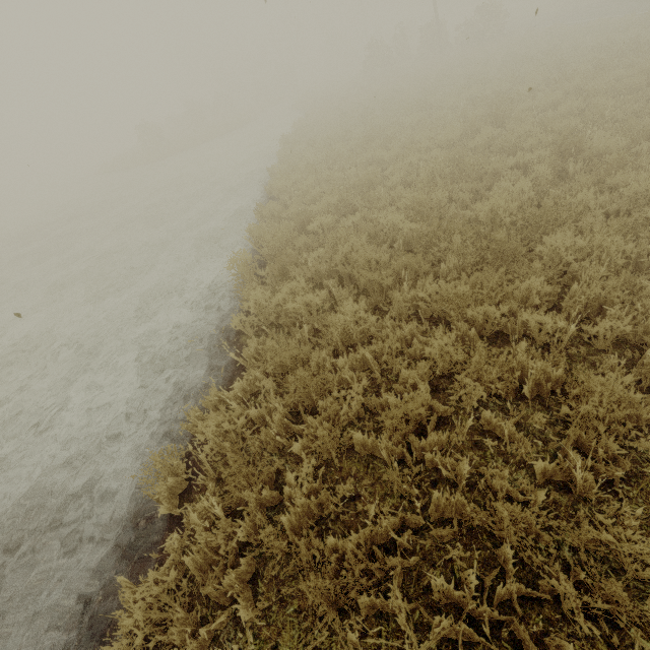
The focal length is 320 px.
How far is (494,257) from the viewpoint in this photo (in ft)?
15.9

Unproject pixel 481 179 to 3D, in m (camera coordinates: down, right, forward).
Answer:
(-3.42, 3.69, 7.63)

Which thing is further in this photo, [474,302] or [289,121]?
[289,121]

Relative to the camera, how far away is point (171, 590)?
2920mm

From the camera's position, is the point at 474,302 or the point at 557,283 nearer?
the point at 474,302

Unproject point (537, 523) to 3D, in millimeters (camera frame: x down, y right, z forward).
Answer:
(1579, 1692, 2584)

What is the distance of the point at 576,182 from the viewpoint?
18.9 ft

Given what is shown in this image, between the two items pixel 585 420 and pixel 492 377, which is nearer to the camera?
pixel 585 420

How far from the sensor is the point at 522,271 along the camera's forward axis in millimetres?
4270

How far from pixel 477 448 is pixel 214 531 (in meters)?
2.53

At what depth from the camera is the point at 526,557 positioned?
245cm

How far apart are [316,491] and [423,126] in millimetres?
12171

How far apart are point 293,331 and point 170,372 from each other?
2290 millimetres

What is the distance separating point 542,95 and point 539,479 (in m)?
12.6

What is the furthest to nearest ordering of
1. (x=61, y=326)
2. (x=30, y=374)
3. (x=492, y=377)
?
(x=61, y=326) → (x=30, y=374) → (x=492, y=377)

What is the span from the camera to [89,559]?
135 inches

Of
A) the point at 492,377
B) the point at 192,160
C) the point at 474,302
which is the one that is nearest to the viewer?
the point at 492,377

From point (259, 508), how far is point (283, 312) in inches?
113

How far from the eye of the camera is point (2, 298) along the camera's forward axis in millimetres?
11016

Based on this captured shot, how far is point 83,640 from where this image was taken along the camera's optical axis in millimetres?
2861

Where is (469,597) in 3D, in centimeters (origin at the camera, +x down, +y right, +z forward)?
(179, 95, 213)

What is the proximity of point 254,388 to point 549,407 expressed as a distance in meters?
3.43
